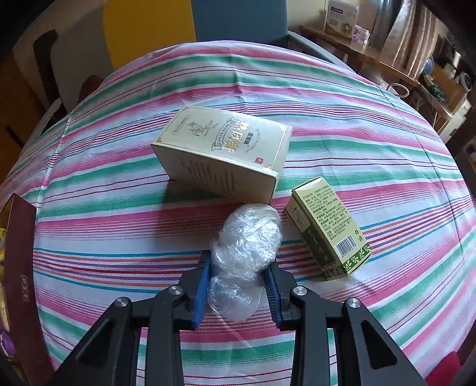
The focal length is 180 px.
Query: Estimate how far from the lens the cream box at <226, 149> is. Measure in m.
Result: 0.115 metres.
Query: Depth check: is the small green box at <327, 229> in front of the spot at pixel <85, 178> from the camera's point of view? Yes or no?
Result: Yes.
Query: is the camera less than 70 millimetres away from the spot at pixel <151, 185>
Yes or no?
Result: No.
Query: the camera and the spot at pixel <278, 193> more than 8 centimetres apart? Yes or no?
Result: Yes.
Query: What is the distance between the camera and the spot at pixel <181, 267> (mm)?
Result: 130 millimetres.
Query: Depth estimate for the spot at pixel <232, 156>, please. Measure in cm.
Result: 11.3 centimetres.
